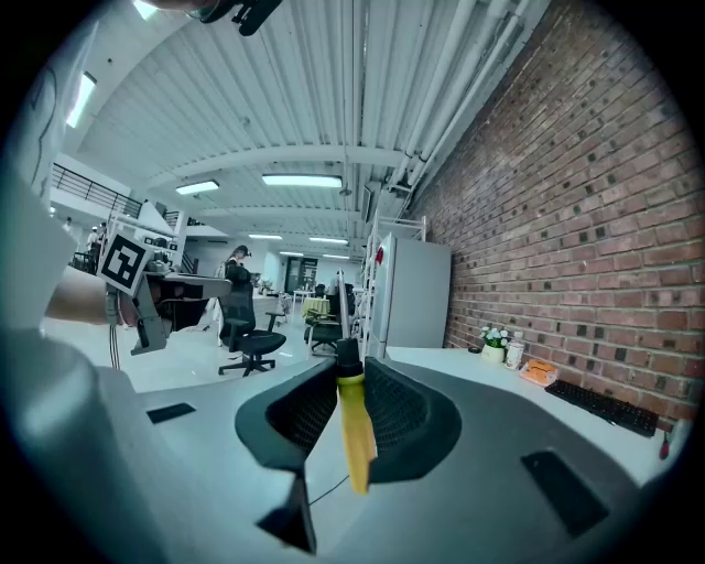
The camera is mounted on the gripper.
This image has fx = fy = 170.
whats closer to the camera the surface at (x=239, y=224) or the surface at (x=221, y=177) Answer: The surface at (x=221, y=177)
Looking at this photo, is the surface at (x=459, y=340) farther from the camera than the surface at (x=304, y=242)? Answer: No
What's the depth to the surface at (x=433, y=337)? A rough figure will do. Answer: Approximately 4 feet
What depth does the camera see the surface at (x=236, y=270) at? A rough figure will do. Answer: Approximately 5 feet
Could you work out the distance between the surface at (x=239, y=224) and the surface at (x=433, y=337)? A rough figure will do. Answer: Approximately 17 feet
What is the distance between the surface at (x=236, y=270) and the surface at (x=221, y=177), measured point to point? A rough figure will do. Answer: Approximately 8 feet
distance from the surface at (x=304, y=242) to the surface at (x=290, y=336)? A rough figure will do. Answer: Approximately 8 feet
